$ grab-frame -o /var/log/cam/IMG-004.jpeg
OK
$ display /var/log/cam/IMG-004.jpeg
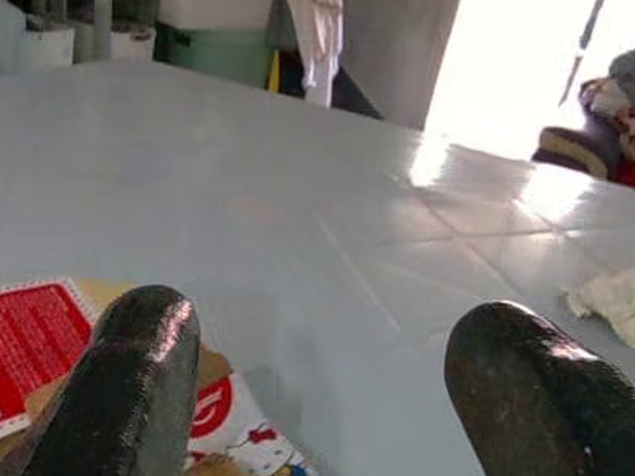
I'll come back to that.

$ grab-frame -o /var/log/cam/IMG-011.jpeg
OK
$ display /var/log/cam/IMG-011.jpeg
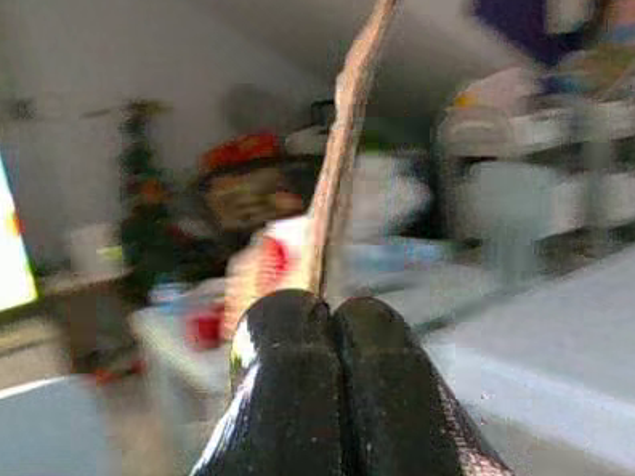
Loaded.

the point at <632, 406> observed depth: 37.1 cm
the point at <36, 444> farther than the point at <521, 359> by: 36.5 cm
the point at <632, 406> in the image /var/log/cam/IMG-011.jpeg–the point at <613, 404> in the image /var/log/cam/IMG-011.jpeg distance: 1.1 cm
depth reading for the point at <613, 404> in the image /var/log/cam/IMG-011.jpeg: 37.9 cm
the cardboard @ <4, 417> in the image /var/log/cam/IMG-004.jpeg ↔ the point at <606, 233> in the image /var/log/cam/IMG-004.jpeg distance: 50.5 cm
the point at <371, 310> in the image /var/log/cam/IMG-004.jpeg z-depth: 37.4 cm
